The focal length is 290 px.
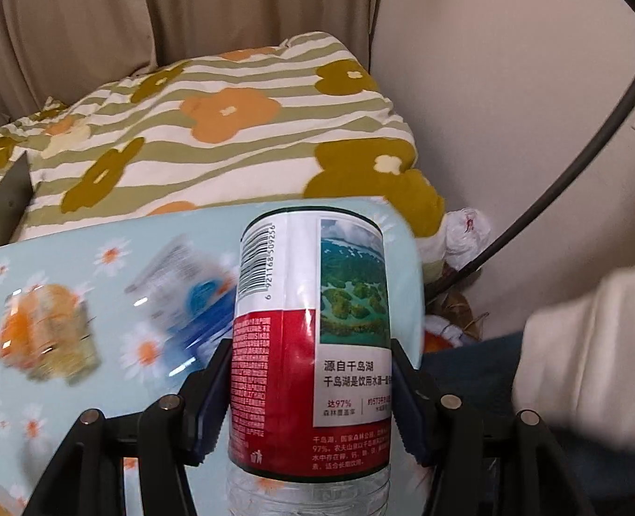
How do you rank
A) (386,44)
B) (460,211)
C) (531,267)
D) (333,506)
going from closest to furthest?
(333,506) < (531,267) < (460,211) < (386,44)

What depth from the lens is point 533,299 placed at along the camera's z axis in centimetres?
47.1

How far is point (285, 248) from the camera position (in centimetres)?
9.2

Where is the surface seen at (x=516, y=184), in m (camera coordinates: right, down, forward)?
(0.416, -0.159, 0.483)

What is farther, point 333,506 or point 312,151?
point 312,151

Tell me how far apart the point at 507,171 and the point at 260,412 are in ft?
2.123

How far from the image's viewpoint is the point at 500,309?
582 millimetres

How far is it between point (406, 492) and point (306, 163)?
45.8 cm

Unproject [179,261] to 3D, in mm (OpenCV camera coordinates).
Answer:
(-107, 2, 204)

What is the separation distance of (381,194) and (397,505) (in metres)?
0.377

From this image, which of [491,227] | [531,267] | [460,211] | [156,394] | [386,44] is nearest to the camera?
[156,394]

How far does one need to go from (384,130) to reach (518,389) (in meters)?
0.581

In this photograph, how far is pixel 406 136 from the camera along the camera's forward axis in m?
0.566

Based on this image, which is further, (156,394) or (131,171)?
(131,171)

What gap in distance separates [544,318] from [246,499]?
0.168 metres

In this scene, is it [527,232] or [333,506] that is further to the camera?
[527,232]

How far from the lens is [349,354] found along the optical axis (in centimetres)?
8.0

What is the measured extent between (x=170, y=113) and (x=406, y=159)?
0.639 metres

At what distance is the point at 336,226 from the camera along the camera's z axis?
96 millimetres

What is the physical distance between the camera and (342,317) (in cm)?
8.4

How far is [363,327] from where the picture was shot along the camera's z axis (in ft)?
0.280

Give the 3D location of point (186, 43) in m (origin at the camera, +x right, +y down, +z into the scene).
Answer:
(-0.599, -1.025, 0.968)

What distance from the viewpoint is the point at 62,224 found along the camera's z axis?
0.515 m
